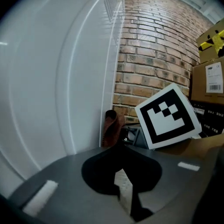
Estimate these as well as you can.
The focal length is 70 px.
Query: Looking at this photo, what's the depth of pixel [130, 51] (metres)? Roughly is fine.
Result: 0.29 metres
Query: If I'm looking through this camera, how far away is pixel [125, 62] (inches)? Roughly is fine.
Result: 12 inches
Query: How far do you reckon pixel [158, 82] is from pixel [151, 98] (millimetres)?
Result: 341 millimetres
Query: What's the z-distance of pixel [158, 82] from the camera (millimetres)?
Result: 299 millimetres
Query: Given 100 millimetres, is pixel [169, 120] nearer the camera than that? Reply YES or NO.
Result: YES
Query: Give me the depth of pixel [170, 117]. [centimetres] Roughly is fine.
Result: 5 centimetres
